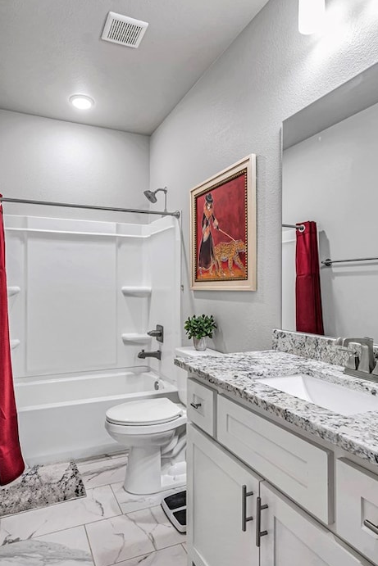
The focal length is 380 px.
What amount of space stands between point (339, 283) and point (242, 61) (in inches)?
54.4

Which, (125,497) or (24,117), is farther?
(24,117)

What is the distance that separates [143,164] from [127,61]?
1.19 meters

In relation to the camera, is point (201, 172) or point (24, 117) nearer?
point (201, 172)

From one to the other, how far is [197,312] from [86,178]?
1.63m

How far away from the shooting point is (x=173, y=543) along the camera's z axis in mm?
1754

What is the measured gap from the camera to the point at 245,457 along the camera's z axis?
1144 mm

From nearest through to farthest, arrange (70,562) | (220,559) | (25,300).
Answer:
(220,559)
(70,562)
(25,300)

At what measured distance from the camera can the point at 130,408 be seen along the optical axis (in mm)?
2297

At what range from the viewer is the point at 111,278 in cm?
332

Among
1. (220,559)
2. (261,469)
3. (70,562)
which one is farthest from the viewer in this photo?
(70,562)

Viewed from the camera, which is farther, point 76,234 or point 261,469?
point 76,234

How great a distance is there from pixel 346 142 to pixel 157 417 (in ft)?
5.50

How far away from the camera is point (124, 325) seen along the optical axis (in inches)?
132

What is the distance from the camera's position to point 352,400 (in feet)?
4.03

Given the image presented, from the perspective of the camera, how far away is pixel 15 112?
2966 mm

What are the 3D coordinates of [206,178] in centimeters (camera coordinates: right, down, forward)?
(11, -68, 246)

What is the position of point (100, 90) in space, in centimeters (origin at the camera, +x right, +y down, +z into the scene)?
(-65, -140, 267)

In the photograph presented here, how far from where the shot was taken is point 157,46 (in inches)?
86.3

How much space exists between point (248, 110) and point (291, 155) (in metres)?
0.49

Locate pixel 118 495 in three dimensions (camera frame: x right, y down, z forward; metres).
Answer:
(-0.41, 1.21, 2.13)

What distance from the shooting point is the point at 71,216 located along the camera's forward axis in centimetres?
321

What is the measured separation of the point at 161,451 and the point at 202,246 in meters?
1.32
